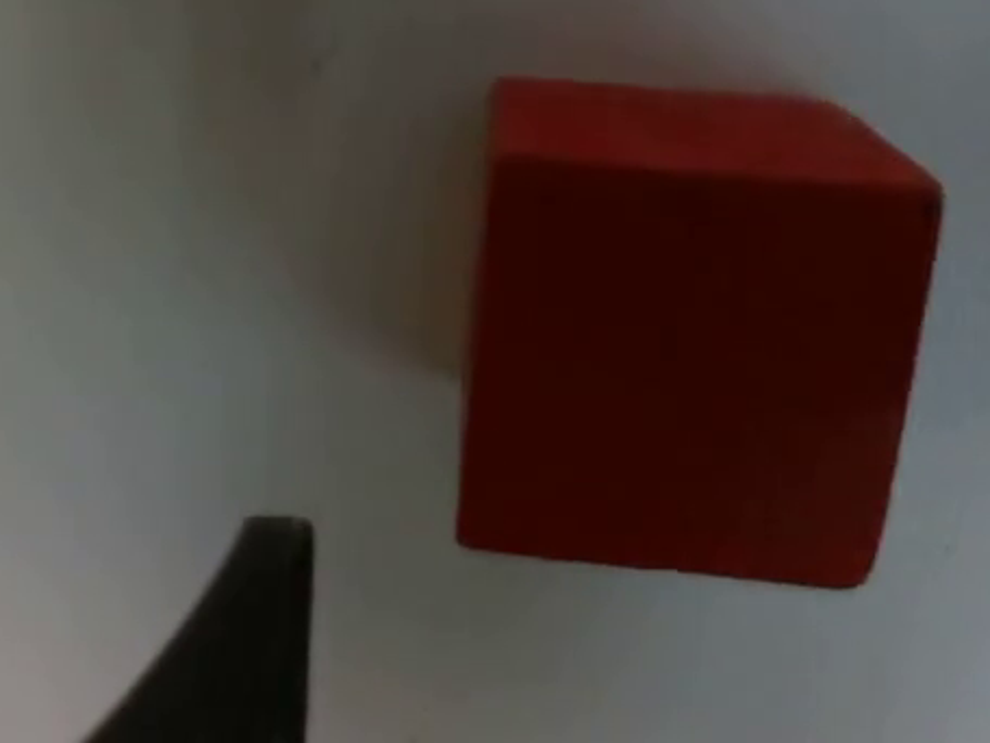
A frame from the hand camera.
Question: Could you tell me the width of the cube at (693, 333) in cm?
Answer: 5.0

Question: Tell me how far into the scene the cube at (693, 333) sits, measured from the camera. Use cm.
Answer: 15.3

